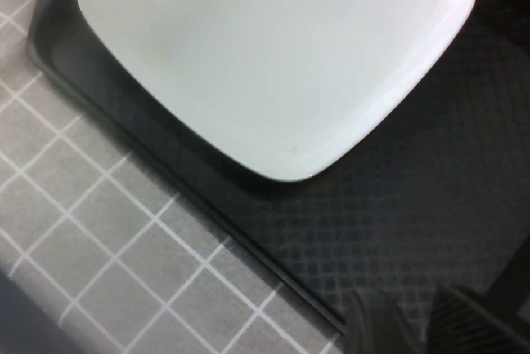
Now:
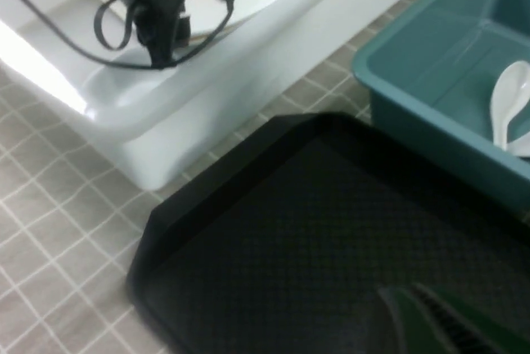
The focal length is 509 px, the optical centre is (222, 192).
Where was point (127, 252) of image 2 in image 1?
[26, 10]
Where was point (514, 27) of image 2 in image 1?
out of view
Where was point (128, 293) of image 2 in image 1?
[32, 58]
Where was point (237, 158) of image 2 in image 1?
out of view
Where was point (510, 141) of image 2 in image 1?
out of view
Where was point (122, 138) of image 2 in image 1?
out of view
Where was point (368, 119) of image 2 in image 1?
out of view
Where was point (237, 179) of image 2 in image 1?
out of view
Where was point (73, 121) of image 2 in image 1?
out of view
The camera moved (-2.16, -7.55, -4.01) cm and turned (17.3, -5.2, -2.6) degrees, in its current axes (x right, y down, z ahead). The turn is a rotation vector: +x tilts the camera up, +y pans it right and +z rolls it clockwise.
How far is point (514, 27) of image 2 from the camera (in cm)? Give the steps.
Same point in image 1: out of view, so can't triangulate
Depth ≈ 62.5 cm
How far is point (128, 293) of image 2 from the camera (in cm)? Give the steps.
Same point in image 1: (32, 58)
Lens distortion: small
Without the rotation = (32, 58) rotated by (-17.3, 5.2, 2.6) degrees = (91, 209)
Disparity in y = 209 - 293 = -84 px
Pixels from centre = 209 - 192 = 17 px
Depth = (focal length × move down - pixels from centre × move ahead) / disparity = (509 × (-7.55) - 17 × (-4.01)) / (-84) = (-3842.95 - (-68.17)) / (-84) = -3774.78 / (-84) = 44.9 cm
